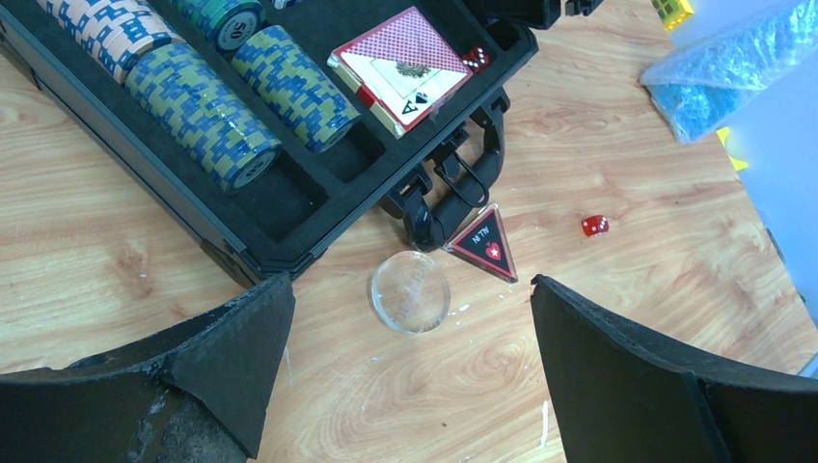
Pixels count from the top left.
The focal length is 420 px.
**Question:** Tell me which way, left or right, the TCP should go for the triangular button @ (478,245). Tell me briefly.
**Answer:** Easy: right.

**Question:** Could you estimate how far the red die @ (594,224) is from the fingertips of the gripper? [millimeters] Tell me briefly.
**Answer:** 304 millimetres from the fingertips.

**Question:** Work out how far the gripper fingertips are from the red card deck @ (398,65). [millimeters] Tell me briefly.
**Answer:** About 180 millimetres.

